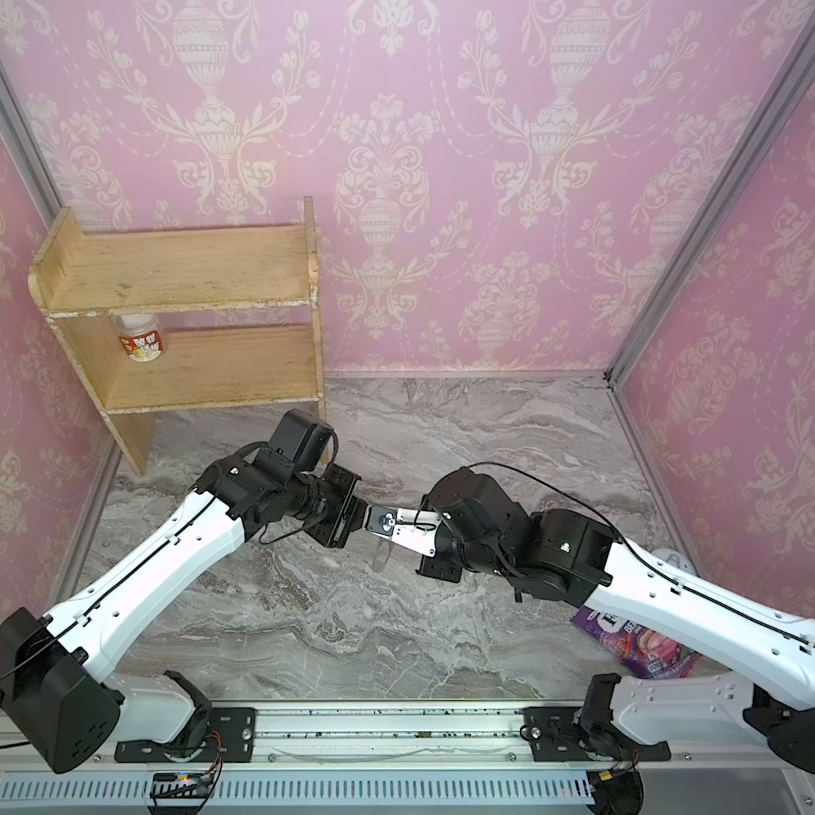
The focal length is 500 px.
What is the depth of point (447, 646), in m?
0.83
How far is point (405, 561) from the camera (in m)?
0.93
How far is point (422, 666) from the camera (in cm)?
81.0
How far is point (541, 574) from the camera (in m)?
0.47
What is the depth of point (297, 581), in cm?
90.5
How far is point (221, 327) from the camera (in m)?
1.17
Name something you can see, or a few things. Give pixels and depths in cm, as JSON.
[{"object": "wooden two-tier shelf", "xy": [197, 318], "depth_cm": 115.7}]
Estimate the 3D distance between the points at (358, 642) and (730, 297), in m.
0.91
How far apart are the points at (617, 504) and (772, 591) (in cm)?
26.6
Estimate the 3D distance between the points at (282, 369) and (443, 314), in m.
0.41
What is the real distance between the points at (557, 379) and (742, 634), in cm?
88.3
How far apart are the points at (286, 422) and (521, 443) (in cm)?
69.7
